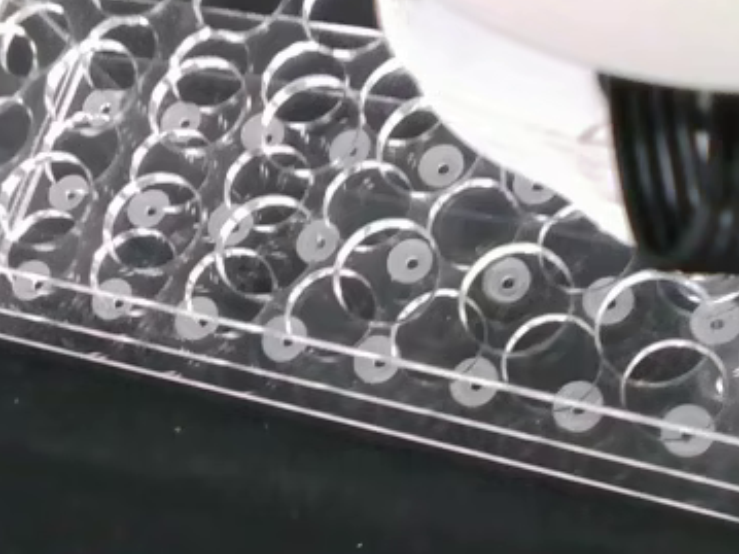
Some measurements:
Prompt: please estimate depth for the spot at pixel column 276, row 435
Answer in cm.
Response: 27.6 cm

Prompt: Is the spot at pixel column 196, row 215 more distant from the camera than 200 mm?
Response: yes

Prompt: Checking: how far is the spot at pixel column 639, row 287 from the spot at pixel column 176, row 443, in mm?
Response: 108 mm

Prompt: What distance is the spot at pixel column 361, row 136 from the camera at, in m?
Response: 0.278 m

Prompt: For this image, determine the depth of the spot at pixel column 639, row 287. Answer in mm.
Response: 251 mm

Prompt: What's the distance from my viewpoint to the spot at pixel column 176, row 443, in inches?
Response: 11.1 in

